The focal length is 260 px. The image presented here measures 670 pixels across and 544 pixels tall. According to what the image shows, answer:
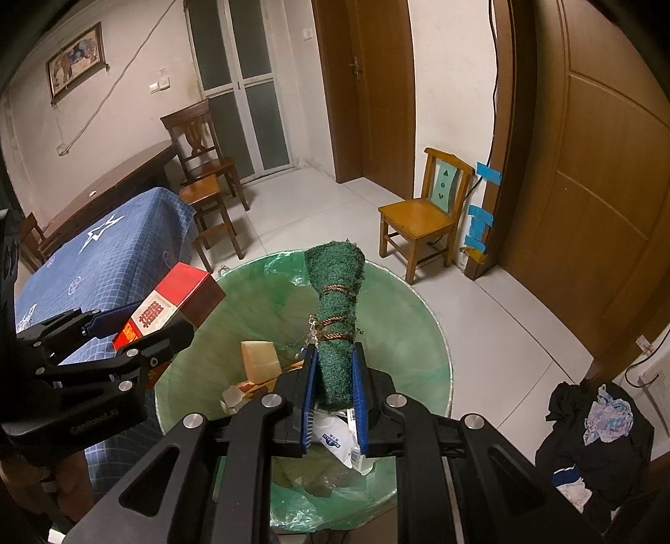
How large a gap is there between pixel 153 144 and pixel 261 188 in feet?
3.721

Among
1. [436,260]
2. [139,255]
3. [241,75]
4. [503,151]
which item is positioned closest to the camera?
[139,255]

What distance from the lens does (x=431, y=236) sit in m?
1.018

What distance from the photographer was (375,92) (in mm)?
1361

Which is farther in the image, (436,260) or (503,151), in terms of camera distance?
(436,260)

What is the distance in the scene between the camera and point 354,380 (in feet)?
0.311

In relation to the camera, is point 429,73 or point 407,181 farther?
point 407,181

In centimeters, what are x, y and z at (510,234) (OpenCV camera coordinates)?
(84.2, -23.0, 101.9)

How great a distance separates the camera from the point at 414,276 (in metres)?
1.232

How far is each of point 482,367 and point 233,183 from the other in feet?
7.298

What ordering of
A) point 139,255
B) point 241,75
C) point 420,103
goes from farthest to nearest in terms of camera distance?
point 241,75 → point 420,103 → point 139,255

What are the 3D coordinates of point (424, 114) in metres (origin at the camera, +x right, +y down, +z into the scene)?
(0.400, -0.763, 0.930)

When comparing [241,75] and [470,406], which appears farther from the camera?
[241,75]

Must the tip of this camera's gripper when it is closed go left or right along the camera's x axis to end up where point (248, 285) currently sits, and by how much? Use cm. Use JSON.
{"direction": "left", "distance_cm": 9.1}

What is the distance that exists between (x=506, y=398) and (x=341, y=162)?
1.971 m

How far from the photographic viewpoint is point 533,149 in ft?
2.266

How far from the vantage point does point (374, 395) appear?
8.1 centimetres

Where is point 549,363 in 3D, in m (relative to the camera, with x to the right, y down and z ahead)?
(0.937, 0.360, 0.792)

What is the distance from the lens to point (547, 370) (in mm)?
774

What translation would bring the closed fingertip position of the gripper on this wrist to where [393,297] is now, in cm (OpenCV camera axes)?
(4.9, -2.2, 9.1)

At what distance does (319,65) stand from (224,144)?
3.666 ft

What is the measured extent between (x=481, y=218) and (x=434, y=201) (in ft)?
0.850

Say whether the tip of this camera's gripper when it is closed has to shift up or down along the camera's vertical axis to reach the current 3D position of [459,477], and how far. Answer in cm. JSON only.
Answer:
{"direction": "down", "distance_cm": 2.1}

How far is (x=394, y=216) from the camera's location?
1.109 meters

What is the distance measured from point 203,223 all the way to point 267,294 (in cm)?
178.1

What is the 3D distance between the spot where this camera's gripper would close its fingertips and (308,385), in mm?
42

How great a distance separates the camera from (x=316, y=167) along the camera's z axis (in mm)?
2341
